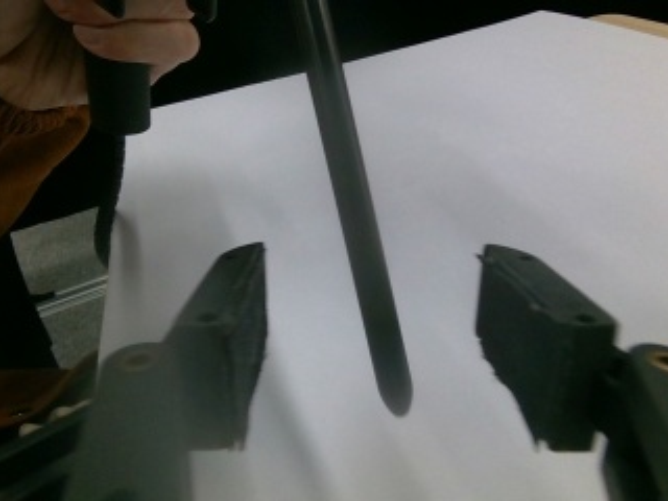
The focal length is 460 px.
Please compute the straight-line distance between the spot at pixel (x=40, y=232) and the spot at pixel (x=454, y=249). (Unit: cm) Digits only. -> 176.2
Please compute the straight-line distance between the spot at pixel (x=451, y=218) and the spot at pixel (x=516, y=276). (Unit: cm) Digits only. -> 17.9
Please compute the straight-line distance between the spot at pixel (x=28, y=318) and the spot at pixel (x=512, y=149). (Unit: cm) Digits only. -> 44.7
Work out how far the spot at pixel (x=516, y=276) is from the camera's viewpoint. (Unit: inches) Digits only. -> 3.4
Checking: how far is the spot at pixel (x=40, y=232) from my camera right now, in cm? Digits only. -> 160.6
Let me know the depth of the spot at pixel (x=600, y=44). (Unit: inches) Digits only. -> 16.7
